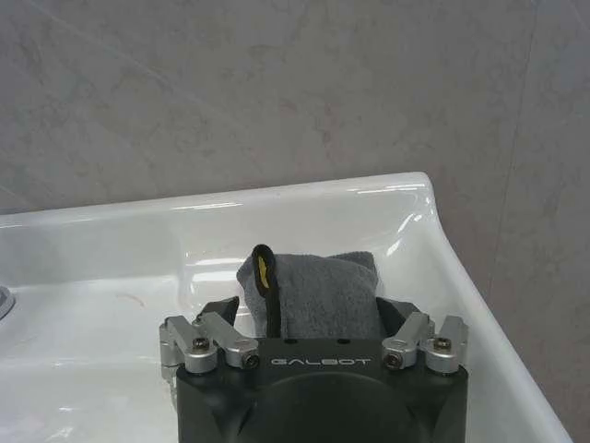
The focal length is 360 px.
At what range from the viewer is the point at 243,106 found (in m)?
0.292

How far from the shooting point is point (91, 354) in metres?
0.272

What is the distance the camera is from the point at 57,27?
0.266 metres

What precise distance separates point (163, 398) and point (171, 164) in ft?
0.617

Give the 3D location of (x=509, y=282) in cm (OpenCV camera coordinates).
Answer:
(23.1, 6.2, 37.6)

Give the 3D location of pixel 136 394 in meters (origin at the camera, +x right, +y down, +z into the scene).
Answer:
(-0.110, 0.123, 0.258)

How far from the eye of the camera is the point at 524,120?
29.3cm

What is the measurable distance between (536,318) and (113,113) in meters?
0.477

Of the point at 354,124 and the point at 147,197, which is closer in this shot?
the point at 354,124

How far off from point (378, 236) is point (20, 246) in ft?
1.069

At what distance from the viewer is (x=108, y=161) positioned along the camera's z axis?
0.318 m

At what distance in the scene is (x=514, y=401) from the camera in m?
0.158

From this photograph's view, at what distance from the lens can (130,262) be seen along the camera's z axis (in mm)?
333

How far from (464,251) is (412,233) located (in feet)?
0.367

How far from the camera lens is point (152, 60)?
10.89 inches

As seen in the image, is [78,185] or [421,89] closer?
[421,89]

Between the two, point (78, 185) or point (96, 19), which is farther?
point (78, 185)
